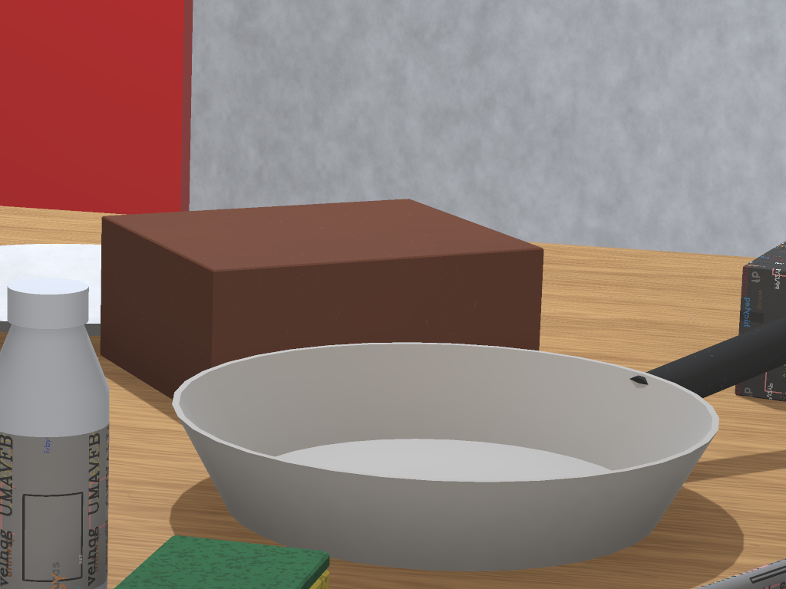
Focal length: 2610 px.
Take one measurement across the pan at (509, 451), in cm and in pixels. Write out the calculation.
Real span ~ 21.4 cm
Edge pixels: (207, 471), (712, 439)
Apparent span = sqrt((712 - 207)**2 + (471 - 439)**2) = 506 px
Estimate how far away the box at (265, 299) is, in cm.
140.2
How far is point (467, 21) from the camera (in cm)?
491.5
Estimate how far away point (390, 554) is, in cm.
106.0
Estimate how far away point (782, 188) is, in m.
4.427
